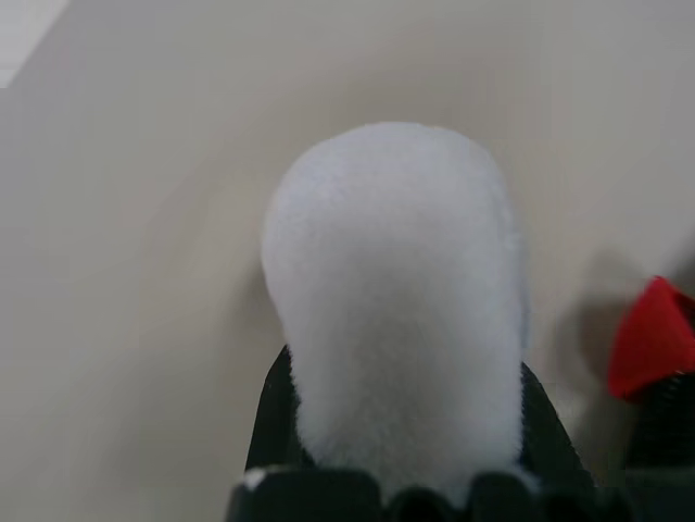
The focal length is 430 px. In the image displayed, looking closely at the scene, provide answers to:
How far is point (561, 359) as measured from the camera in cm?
11.0

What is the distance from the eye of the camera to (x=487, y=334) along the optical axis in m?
0.06

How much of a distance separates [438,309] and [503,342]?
1.2 cm

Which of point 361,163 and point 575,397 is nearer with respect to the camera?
point 361,163

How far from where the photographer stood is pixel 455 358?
60mm

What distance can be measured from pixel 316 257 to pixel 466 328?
2.4cm

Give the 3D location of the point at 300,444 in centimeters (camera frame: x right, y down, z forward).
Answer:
(-0.7, 2.6, 6.1)

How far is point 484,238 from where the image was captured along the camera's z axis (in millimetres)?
65

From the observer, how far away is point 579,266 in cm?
11.4

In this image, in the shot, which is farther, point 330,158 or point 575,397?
point 575,397

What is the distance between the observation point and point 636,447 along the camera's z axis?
89 mm

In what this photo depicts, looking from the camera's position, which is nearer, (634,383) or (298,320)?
(298,320)

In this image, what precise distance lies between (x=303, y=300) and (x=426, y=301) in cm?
1.9

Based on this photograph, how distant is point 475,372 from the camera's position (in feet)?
0.20

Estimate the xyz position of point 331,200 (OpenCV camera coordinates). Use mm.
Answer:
(-2, -9, 65)

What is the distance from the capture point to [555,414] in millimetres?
64

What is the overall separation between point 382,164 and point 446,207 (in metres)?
0.01

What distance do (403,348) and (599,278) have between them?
78 mm

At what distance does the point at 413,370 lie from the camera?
0.195 feet

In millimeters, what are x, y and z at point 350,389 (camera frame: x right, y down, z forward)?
(0, 18, 61)
